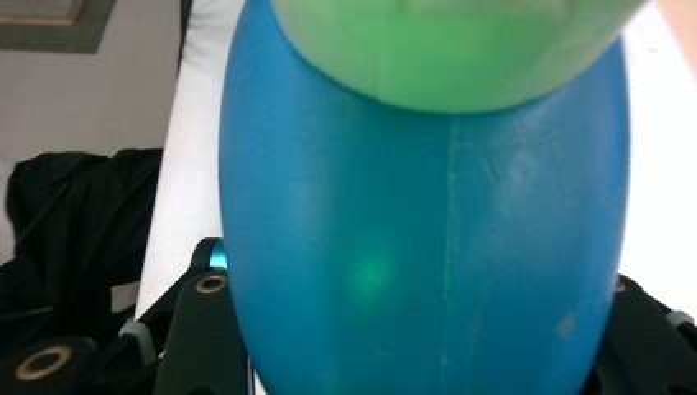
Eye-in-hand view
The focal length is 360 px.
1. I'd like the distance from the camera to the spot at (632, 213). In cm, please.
Roughly 29.4cm from the viewpoint.
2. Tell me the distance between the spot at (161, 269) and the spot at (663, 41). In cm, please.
My estimate is 52.6cm.
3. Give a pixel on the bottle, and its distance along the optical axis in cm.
(420, 247), 4.9cm
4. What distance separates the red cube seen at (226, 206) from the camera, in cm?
The camera can't see the red cube from here.
